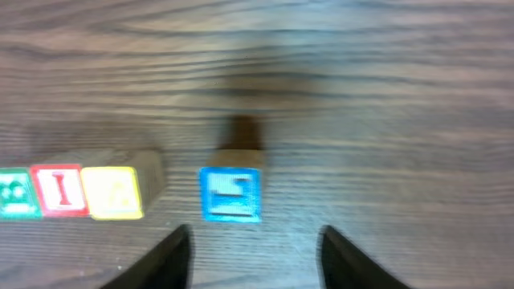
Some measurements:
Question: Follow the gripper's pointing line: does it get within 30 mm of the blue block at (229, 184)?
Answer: yep

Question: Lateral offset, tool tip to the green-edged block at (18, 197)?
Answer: left by 130 mm

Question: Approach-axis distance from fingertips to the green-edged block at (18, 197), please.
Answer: about 44 mm

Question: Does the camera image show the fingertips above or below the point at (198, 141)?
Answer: below

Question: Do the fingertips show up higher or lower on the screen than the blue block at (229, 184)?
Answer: lower

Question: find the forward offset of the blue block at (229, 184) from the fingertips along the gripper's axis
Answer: about 35 mm

